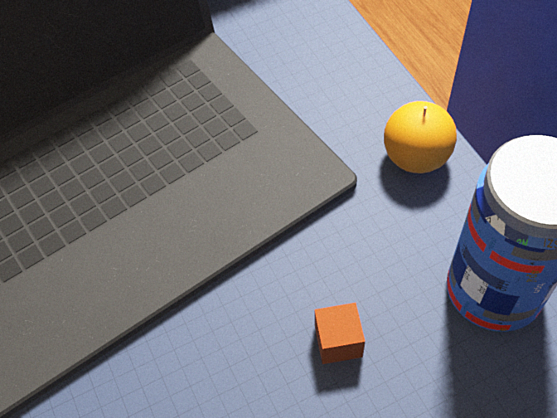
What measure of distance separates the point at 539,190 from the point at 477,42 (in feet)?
2.246

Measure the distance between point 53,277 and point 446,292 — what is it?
12.09 inches

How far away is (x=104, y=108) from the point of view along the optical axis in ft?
2.128

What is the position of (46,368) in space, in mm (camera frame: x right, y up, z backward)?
(-169, -116, -515)

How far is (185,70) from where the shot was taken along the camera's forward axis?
2.191 ft

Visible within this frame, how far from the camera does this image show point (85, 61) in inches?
24.87

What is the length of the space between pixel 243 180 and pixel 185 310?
4.80 inches

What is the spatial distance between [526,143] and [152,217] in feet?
0.987

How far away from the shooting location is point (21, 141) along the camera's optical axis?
2.074 ft

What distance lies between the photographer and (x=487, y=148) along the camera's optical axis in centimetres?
113.6

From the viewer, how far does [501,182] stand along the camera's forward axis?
0.418 m

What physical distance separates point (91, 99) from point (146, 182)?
0.375 feet

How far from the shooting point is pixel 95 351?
0.521m

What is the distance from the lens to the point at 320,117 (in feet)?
2.120

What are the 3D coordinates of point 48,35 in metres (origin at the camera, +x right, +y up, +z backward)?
(-0.194, 0.146, -0.596)

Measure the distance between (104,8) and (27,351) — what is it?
0.965ft

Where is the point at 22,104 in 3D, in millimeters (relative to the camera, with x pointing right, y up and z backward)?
(-224, 91, -620)

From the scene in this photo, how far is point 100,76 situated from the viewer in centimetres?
65.0
